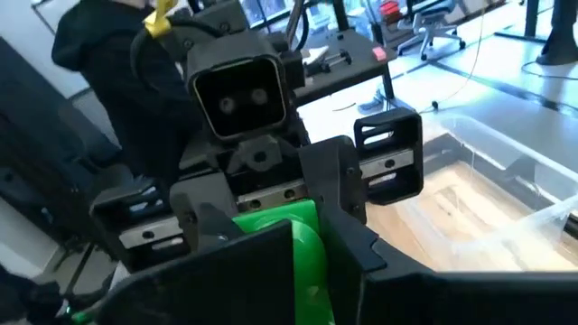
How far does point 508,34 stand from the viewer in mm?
2904

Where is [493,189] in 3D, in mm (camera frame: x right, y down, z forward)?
(380, 49, 554)

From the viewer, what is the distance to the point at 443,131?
565 mm

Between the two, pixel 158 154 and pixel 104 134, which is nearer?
pixel 158 154

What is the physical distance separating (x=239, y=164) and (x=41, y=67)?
131.98 inches

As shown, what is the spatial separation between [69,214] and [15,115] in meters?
2.062

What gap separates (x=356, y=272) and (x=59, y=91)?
10.776 ft

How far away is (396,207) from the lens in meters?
0.594

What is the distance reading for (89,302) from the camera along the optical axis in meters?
0.669

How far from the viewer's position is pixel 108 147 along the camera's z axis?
236.7 cm

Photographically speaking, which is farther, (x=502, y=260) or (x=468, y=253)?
(x=502, y=260)

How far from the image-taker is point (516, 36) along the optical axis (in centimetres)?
282.3

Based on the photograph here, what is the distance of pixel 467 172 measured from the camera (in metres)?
0.607

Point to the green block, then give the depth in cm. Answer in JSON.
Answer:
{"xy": [309, 256], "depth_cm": 9.0}

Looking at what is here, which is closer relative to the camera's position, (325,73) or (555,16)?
(325,73)

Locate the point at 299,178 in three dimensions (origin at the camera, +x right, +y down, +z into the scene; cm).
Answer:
(0.3, 0.8, 16.7)

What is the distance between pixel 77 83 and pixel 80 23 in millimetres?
2333

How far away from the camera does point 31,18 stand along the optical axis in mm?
2448
